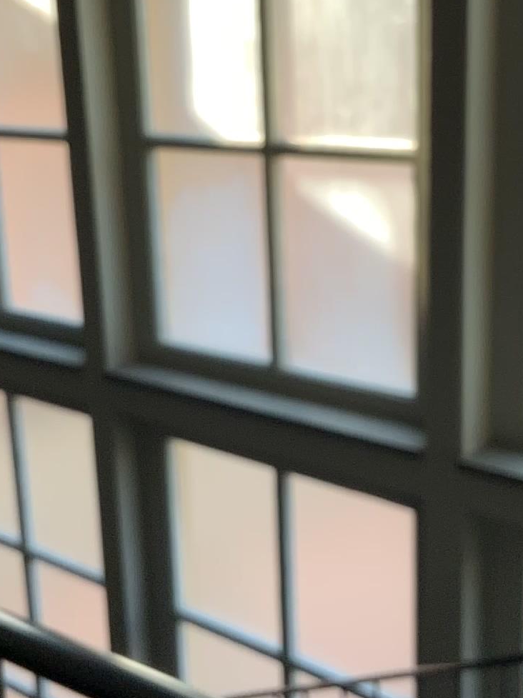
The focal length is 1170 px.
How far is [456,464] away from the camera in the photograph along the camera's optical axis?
3717 mm

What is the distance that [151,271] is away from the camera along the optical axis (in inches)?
186

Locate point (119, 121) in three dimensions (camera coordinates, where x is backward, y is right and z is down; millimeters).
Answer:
(-4488, -550, -878)

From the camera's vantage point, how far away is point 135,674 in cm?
93

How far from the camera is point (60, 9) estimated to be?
4.40 metres

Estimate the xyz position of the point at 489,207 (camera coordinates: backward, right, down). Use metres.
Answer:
(-3.55, 0.69, -0.43)

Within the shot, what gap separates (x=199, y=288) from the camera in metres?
4.64

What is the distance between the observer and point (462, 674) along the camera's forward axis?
3855mm

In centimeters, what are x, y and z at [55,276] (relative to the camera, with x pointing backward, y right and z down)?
(-489, -87, -30)

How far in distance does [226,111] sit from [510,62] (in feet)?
4.15

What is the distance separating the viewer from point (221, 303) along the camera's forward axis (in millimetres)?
4558

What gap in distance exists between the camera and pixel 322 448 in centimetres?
409

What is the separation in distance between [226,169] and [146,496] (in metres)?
1.42

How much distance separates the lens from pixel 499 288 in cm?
361
